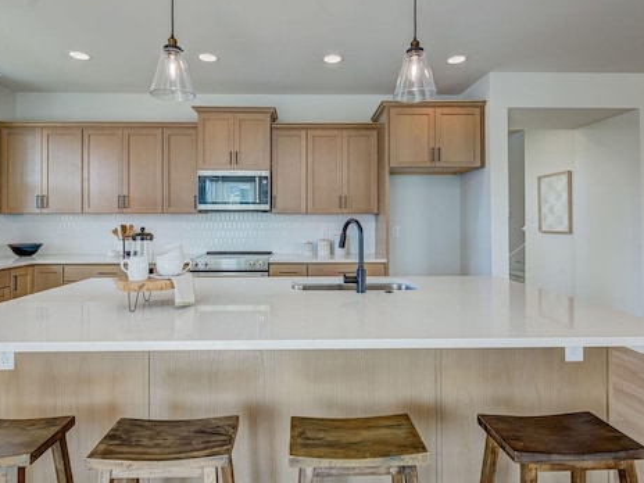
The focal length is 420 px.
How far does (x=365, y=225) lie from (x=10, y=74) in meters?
3.77

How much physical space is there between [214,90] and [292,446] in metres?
3.96

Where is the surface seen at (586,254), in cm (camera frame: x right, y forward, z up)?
(298, 488, -14)

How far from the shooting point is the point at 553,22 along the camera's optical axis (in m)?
2.98

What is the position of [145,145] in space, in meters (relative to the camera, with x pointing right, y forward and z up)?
(-1.81, 4.14, 0.98)

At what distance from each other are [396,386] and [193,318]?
0.82 m

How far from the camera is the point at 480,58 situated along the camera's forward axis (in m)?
3.58

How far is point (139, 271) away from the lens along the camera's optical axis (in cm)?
154

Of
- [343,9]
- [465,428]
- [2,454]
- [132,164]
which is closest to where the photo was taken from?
[2,454]

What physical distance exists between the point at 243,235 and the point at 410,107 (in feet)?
7.04

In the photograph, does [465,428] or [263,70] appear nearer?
[465,428]

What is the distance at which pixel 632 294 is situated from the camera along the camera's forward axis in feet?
13.8

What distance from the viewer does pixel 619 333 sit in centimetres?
128

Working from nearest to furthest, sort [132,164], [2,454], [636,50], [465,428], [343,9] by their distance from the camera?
[2,454], [465,428], [343,9], [636,50], [132,164]

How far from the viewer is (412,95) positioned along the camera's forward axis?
2.12 m

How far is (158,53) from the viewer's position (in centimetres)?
332

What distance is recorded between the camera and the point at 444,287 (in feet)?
7.14

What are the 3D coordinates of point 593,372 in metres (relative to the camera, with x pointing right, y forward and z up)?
(1.06, 1.71, -0.51)

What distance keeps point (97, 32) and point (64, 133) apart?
1.54 m

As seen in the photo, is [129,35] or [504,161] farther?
[504,161]

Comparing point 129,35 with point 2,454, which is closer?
point 2,454

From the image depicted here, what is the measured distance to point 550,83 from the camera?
3959mm

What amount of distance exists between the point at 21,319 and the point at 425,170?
144 inches
